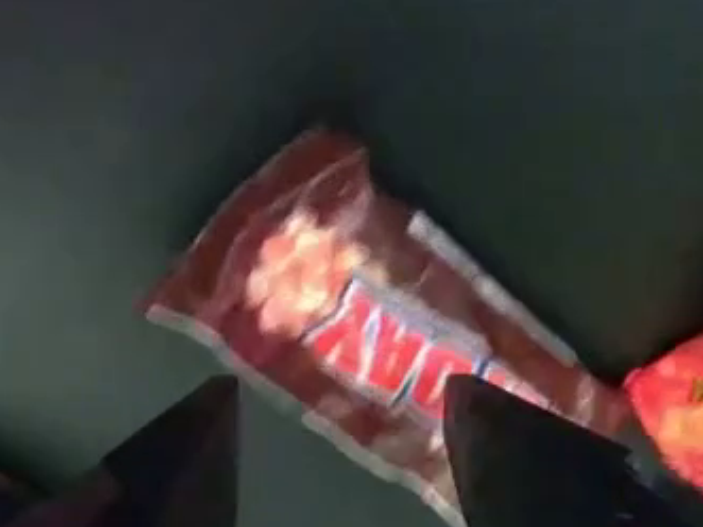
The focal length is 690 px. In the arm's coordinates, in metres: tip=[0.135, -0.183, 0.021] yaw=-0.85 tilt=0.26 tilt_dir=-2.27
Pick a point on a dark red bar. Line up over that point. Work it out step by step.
Dark red bar: pixel (379, 336)
Going straight down, the gripper lands at: (330, 360)
Offset right in the picture ≈ 0.008 m
Offset up in the picture ≈ 0.004 m
Picture right, in the arm's axes = (cos(yaw), sin(yaw)) = (cos(-0.85), sin(-0.85)) = (0.660, -0.751)
Picture up, in the arm's axes = (-sin(yaw), cos(yaw)) = (0.751, 0.660)
Move = offset right × picture right + offset up × picture up = 0.008 × (0.660, -0.751) + 0.004 × (0.751, 0.660) = (0.008, -0.003) m
Goal = tip + move = (0.135, -0.183) + (0.008, -0.003) = (0.143, -0.186) m
Length of the move = √(0.008² + (-0.003)²) = 0.009 m
Lined up before moving (within 0.02 m)? 0.009 < 0.02, so yes
